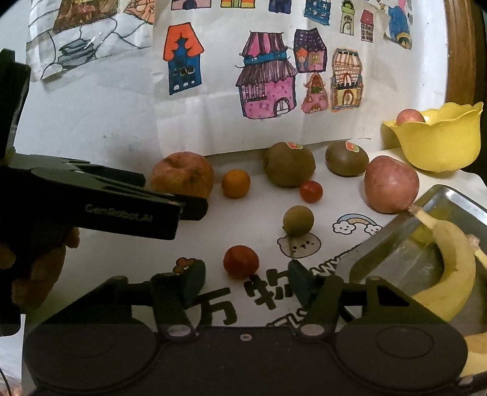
how wide the small brownish-green fruit at (289,164) is, in metres? Approximately 0.063 m.
Which is closer to the camera if you compare the small brownish-green fruit at (289,164) and the metal tray at (394,255)? The metal tray.
What is the true 3D distance from the yellow bowl at (428,142) to the metal tray at (394,255), in metres? Approximately 0.223 m.
